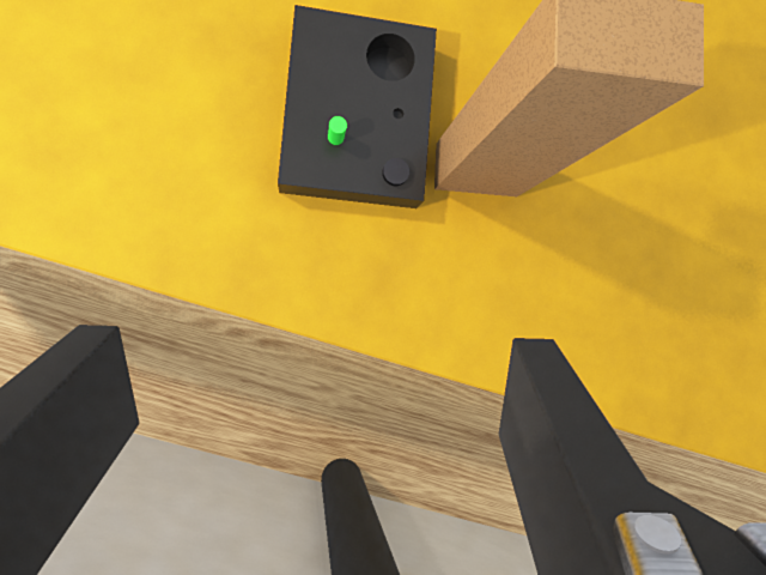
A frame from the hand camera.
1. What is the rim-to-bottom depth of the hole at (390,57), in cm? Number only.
2.3
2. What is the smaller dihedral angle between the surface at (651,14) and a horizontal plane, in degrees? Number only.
0
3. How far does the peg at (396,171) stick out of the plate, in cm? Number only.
0.7
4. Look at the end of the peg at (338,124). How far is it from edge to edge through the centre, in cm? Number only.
1.3
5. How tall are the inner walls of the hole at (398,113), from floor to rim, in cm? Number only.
0.6
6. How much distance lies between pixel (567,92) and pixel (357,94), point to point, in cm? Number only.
20.8
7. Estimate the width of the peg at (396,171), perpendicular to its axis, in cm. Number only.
2.2
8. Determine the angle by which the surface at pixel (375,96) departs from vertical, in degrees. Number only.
90
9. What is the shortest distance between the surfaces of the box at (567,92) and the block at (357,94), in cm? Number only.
1.4
